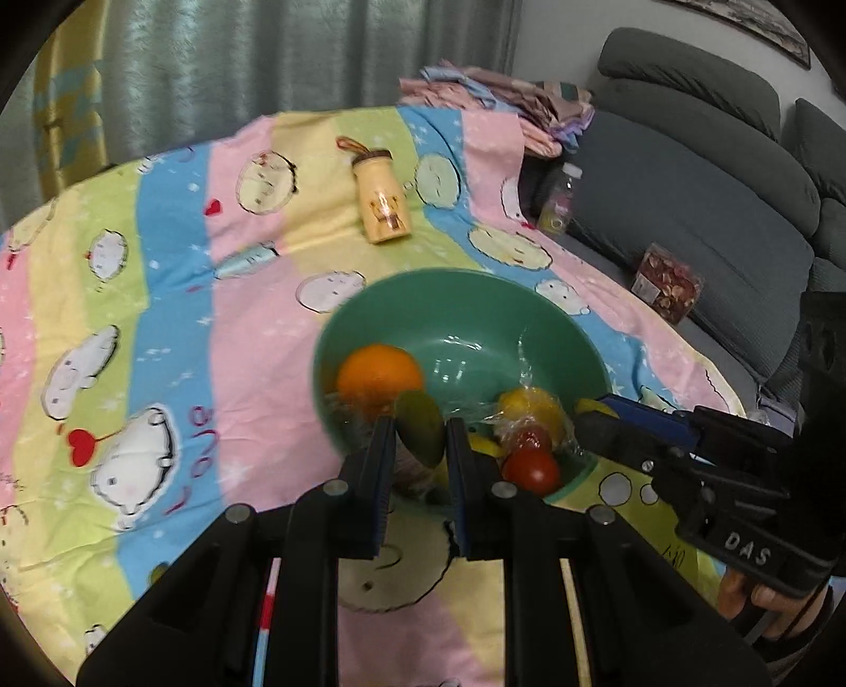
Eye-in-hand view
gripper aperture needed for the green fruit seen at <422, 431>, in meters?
Looks like 0.018 m.
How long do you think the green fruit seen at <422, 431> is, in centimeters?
Around 3.2 cm, longest side.
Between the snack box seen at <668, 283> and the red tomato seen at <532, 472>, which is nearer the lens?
The red tomato sits closer.
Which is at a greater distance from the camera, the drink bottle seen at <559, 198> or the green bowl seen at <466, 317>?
The drink bottle, I'd say.
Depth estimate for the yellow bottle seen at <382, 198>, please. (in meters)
About 0.428 m from the camera.
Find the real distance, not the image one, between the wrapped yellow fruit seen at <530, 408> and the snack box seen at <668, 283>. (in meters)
My estimate is 0.444 m.
